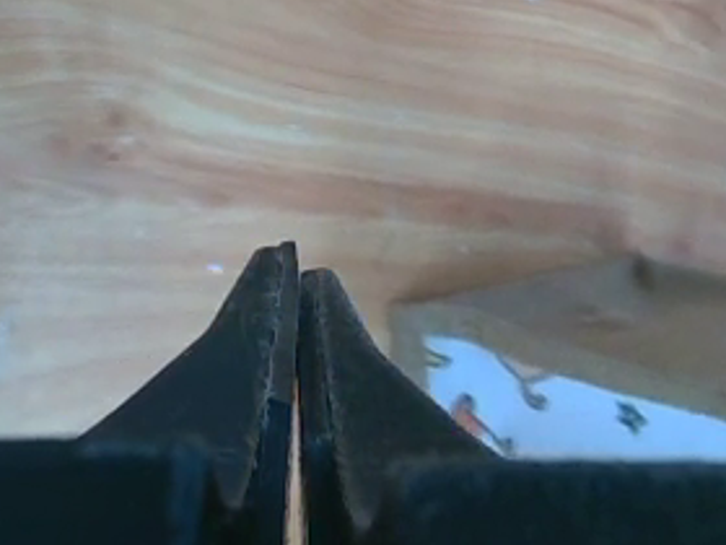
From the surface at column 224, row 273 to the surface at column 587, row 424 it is 12.0 centimeters.
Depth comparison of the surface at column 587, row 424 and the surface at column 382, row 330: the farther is the surface at column 382, row 330.
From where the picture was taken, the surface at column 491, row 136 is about 38.7 centimeters away.
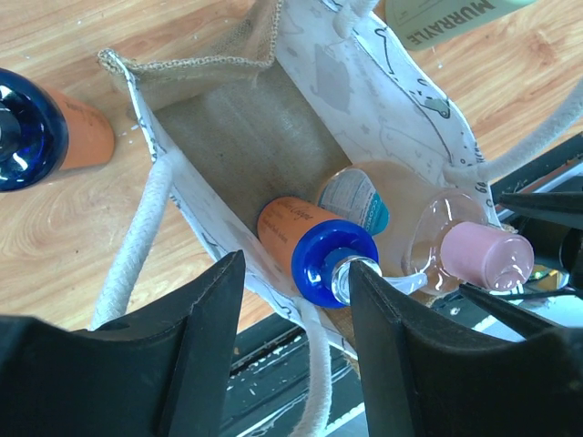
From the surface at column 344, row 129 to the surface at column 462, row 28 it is 12.0 centimeters.
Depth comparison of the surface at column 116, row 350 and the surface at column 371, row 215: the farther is the surface at column 371, row 215.
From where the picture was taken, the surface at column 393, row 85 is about 21.4 centimeters away.
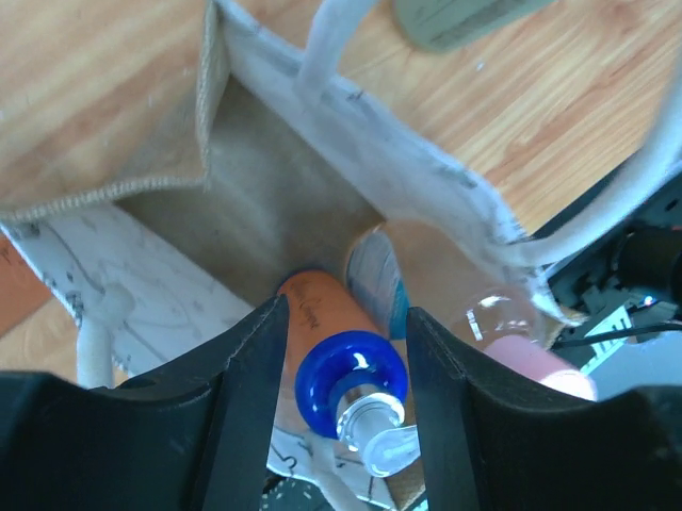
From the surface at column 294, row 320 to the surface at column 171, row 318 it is 6.7 centimeters.
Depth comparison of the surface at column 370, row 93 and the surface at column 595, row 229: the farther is the surface at column 370, row 93.
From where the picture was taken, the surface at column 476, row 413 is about 6.6 centimeters away.
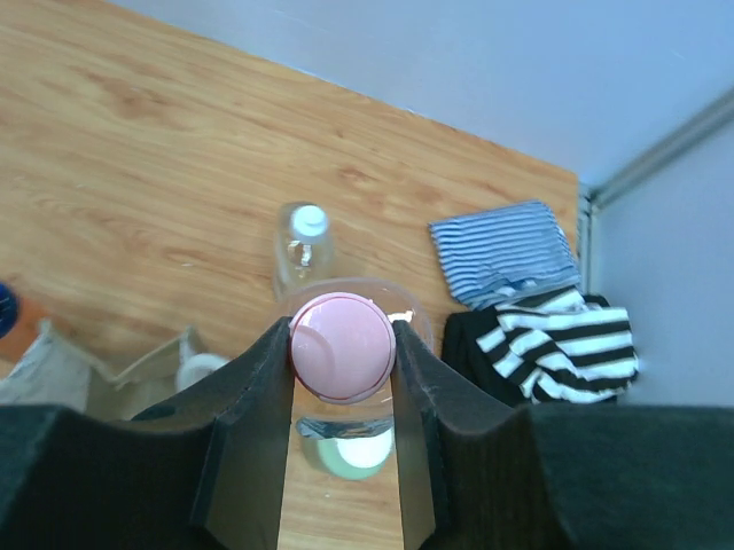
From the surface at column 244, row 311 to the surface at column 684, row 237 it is 56.9 centimeters.
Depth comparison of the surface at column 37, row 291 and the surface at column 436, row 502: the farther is the surface at column 37, row 291.
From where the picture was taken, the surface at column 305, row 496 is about 47.6 centimeters away.
